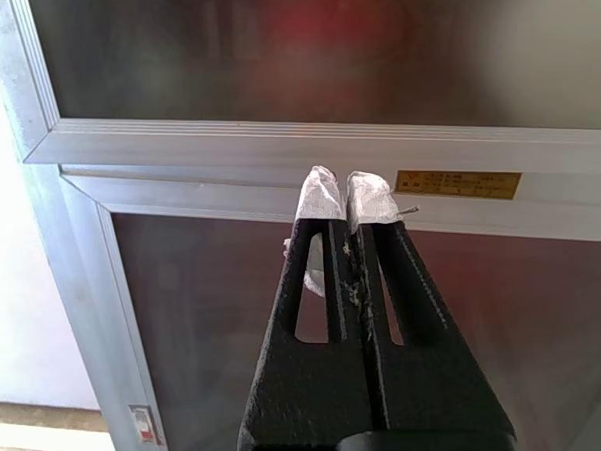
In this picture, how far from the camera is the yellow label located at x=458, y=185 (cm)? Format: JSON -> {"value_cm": 36}
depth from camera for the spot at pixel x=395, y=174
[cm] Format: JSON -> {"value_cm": 36}
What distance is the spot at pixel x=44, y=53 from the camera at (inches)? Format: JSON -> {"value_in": 14}
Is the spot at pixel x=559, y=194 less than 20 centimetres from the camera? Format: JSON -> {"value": false}
